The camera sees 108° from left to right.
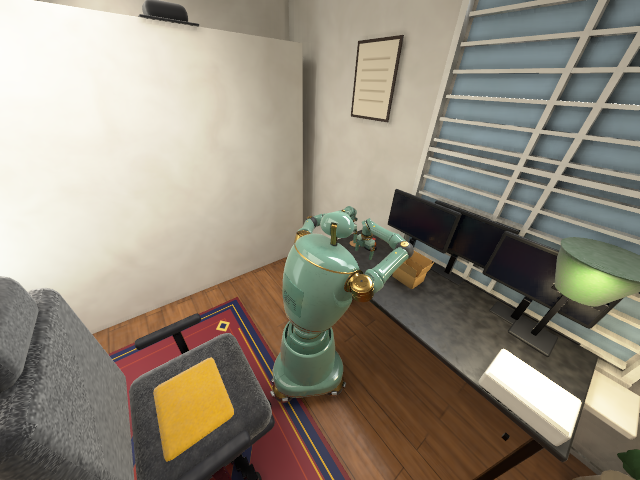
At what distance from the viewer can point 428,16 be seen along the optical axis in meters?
1.33

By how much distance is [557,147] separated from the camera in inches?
42.92

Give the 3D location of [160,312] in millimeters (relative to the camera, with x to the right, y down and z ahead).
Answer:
(-1477, 672, 2179)

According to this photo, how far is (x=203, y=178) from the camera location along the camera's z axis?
76.43 inches

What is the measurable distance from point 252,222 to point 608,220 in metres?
2.40

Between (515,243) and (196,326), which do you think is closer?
(515,243)

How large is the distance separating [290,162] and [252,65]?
82.6 cm

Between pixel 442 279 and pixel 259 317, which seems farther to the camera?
pixel 259 317

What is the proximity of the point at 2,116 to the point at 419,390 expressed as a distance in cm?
296.3

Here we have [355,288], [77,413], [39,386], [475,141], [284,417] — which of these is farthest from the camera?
[284,417]

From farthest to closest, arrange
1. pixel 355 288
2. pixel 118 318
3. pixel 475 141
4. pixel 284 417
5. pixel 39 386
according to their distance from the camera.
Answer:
pixel 118 318, pixel 284 417, pixel 475 141, pixel 355 288, pixel 39 386

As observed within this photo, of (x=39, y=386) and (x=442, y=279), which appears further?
(x=442, y=279)

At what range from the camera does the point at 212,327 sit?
204.8 cm

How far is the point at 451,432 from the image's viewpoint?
1496 mm

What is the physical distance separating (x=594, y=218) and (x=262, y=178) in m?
2.21

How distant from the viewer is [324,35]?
6.411 ft

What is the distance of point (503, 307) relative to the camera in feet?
4.59

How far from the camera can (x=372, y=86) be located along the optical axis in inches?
67.66

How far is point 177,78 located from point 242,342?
197.9cm

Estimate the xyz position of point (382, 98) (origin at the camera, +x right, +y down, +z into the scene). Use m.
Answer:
(0.448, -1.014, 1.685)

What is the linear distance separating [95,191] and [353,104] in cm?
195.9

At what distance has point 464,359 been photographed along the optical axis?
1129 millimetres

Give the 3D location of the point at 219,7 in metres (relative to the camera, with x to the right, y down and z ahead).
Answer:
(-0.810, -1.874, 1.896)
